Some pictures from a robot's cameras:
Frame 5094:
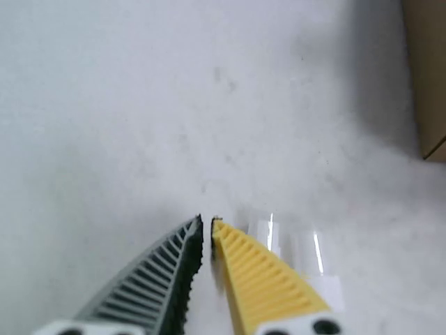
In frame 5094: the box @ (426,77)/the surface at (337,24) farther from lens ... The surface at (337,24).
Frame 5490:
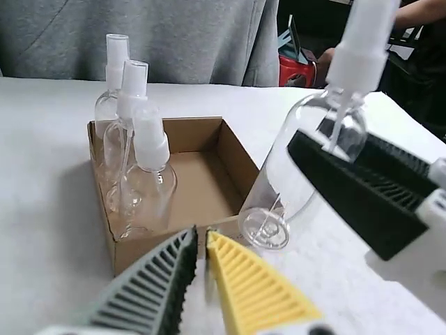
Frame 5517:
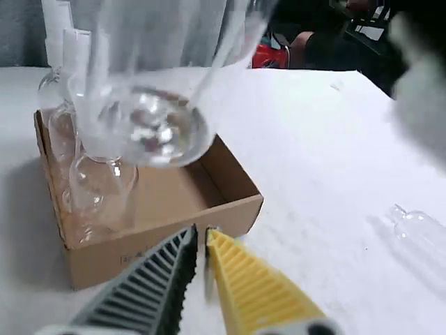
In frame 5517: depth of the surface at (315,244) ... 306 mm.
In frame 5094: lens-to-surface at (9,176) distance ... 197 mm.
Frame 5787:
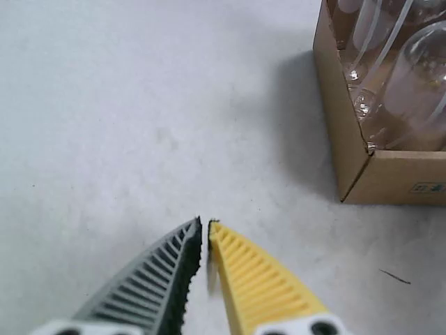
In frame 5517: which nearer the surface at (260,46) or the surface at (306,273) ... The surface at (306,273).
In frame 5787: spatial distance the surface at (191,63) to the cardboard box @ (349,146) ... 159 mm.
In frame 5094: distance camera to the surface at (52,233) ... 178 mm.
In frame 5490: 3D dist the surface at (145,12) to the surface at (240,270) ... 413 mm.
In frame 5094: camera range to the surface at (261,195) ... 173 mm.
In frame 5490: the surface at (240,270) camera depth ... 102 mm.
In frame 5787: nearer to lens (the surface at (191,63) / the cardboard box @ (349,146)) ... The cardboard box @ (349,146).
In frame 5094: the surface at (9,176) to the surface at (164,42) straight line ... 137 mm.
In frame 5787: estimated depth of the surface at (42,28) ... 315 mm.
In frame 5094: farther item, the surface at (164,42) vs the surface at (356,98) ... The surface at (164,42).
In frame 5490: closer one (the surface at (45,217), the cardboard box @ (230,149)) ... The surface at (45,217).
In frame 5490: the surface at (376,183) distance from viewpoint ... 130 mm.
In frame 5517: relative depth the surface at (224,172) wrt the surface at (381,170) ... -128 mm.
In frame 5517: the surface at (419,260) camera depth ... 330 mm.
